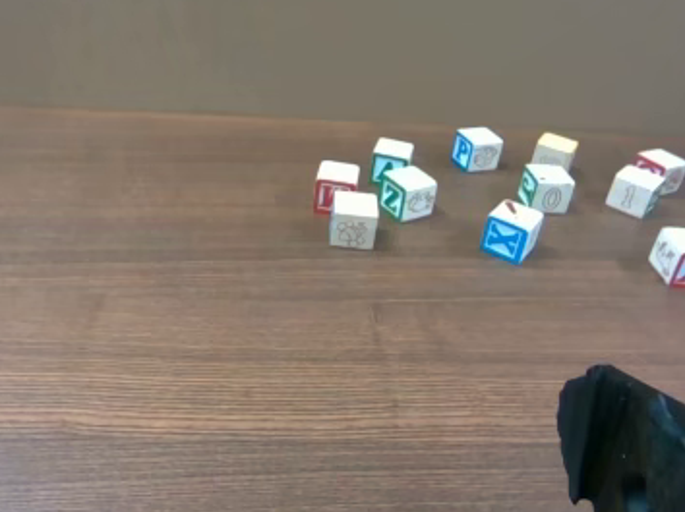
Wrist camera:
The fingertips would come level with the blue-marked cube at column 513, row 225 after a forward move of 30.0 centimetres.
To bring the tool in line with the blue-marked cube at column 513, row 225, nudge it right.
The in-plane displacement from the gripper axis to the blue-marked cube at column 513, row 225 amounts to 16.2 centimetres to the right and 14.5 centimetres down.
